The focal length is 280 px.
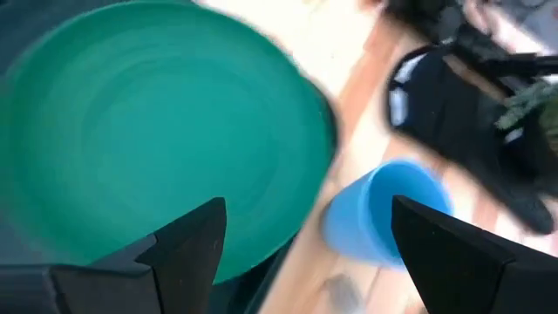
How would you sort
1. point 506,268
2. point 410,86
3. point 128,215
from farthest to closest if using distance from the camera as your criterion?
1. point 410,86
2. point 128,215
3. point 506,268

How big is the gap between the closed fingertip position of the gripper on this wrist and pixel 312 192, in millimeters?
153

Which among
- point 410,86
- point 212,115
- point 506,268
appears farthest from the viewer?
point 410,86

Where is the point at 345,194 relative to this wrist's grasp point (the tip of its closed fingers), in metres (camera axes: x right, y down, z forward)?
(0.046, 0.011, 0.136)

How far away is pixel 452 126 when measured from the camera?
36.5 cm

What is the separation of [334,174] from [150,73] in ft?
0.69

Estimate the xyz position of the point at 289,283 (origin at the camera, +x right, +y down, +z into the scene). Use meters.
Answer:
(0.007, 0.113, 0.256)

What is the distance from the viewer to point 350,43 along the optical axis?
1.245 feet

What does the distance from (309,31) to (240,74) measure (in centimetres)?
12.9

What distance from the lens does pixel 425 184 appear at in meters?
0.23

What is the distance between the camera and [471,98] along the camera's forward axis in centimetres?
39.5

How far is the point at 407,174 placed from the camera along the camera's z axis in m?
0.23

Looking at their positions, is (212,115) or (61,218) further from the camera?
(212,115)

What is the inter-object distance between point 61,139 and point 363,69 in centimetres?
33.5

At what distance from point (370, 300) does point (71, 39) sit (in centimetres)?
35.4

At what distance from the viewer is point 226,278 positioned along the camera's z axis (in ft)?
0.68

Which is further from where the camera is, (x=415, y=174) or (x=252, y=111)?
(x=252, y=111)

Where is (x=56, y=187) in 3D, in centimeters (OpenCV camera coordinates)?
(-17.0, 2.1, 21.0)

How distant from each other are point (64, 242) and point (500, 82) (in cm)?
56.5

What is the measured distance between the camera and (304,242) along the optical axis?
0.27 metres

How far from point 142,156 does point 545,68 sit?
522mm

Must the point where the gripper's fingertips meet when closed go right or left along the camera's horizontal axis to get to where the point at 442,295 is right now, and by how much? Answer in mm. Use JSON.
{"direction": "right", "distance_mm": 34}

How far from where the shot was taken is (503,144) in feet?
1.25

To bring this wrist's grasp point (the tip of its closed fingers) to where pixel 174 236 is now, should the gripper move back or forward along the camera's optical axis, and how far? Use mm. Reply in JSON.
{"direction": "back", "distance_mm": 38}

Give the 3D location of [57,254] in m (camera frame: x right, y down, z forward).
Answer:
(-0.147, 0.062, 0.183)

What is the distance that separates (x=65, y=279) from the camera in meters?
0.04

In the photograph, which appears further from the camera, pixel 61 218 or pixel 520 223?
pixel 520 223
